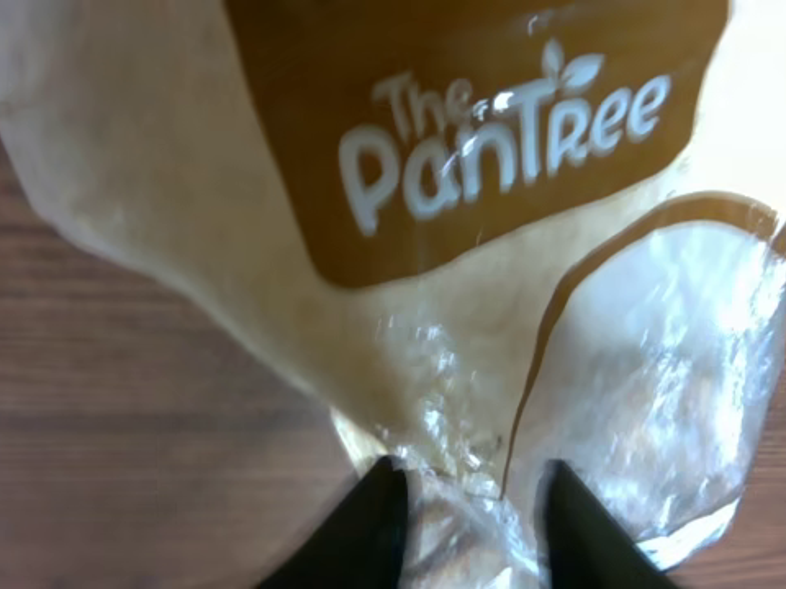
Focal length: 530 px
Could you estimate how far the packet at [467, 195] is from the fingertips of the gripper? (Unit: meters) Answer: 0.056 m
